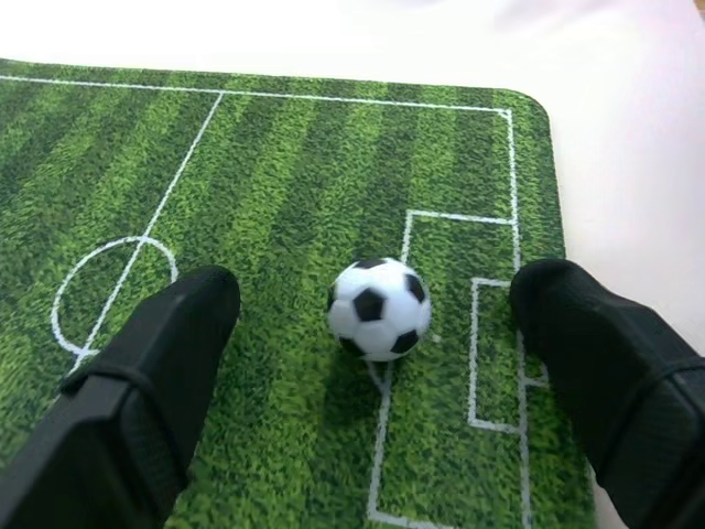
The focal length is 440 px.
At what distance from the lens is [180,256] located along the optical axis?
123mm

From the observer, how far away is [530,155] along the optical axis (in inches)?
5.61

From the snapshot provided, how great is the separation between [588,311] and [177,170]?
12.7 centimetres

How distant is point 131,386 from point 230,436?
38mm

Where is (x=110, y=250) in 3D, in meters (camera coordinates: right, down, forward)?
(-0.070, -0.004, 0.124)

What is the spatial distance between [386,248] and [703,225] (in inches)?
3.62

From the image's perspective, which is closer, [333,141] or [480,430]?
[480,430]

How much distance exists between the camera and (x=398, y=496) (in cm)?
8.6

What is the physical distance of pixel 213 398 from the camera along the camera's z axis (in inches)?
3.92

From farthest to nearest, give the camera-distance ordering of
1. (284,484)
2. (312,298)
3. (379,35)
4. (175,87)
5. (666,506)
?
(379,35) > (175,87) > (312,298) > (284,484) > (666,506)

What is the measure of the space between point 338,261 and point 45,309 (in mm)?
78

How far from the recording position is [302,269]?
121 millimetres

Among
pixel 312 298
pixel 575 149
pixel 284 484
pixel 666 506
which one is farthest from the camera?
pixel 575 149

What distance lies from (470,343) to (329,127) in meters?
0.092

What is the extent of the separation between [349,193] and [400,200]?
0.63 inches

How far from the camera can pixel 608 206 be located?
12.9 centimetres

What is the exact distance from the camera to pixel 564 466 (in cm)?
8.7

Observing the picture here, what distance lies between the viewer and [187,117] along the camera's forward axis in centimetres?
16.0

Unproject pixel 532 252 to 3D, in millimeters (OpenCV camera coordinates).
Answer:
(50, -4, 120)

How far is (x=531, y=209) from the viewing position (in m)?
0.130

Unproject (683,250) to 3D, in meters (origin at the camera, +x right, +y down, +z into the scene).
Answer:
(0.092, -0.004, 0.119)
